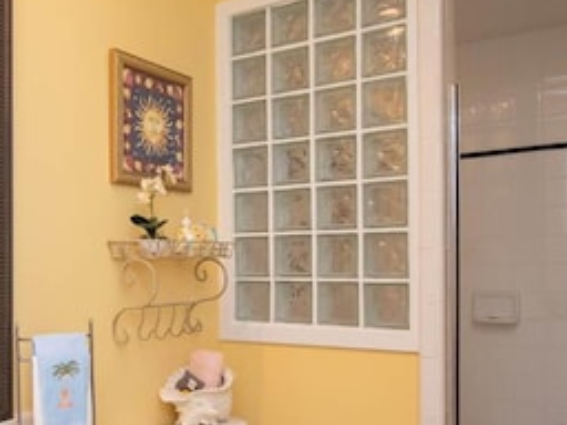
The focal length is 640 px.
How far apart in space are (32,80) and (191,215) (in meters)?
0.74

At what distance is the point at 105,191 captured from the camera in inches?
68.4

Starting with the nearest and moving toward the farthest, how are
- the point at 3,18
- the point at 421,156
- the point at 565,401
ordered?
the point at 3,18 < the point at 421,156 < the point at 565,401

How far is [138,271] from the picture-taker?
183cm

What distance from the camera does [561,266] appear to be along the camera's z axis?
2.93 m

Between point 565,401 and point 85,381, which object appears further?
point 565,401

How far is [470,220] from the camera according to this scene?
10.2 ft

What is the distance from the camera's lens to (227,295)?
2191 millimetres

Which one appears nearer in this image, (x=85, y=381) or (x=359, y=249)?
(x=85, y=381)

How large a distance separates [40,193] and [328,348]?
1.03m

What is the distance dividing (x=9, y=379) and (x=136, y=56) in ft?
3.31

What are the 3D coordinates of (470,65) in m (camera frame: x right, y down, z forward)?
(0.84, -0.67, 3.15)

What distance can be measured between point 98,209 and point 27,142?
284mm

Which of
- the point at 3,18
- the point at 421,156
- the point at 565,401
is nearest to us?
the point at 3,18

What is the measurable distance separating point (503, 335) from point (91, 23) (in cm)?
224

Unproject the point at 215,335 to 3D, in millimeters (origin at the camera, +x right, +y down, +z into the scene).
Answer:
(-242, 432, 2178)

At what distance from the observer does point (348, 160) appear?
2092 mm

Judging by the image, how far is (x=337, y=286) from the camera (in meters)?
2.08

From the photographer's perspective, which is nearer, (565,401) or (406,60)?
(406,60)

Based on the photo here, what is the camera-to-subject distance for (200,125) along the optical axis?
218cm

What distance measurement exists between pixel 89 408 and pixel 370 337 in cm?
90

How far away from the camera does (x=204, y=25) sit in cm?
225

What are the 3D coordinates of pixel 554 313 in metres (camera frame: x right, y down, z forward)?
(1.16, 0.45, 2.92)
